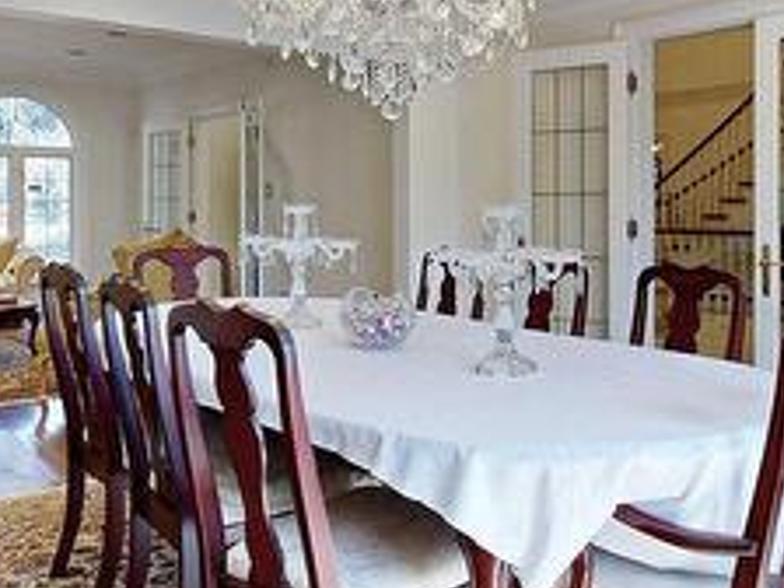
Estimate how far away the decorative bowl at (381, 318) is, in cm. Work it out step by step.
Opposite edges: (339, 318), (414, 318)
True size ~ 21.8 cm
Size in the image = 414 - 339 = 75 px
Focal length ~ 880 px
Depth = focal length * true size / size in the image = 880 * 21.8 / 75 = 255.8 cm
